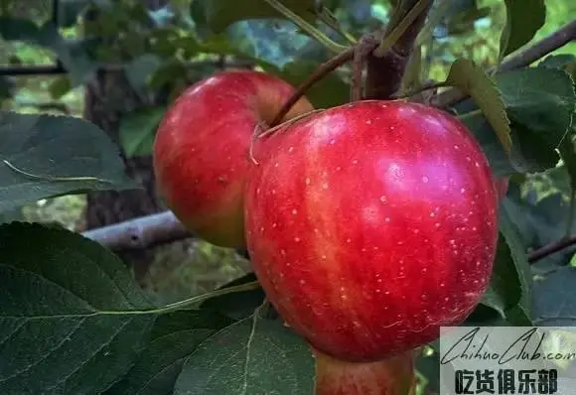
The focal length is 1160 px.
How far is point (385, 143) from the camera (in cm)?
31.8
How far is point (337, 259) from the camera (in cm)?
31.6
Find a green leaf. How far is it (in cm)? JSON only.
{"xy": [517, 264], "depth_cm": 38.5}
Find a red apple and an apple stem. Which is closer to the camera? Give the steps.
Red apple: at (372, 227), depth: about 31.3 cm
Apple stem: at (313, 80), depth: about 36.3 cm
Compare the depths: 31.3 < 36.3
Closer to the camera: red apple
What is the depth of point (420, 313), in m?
0.319
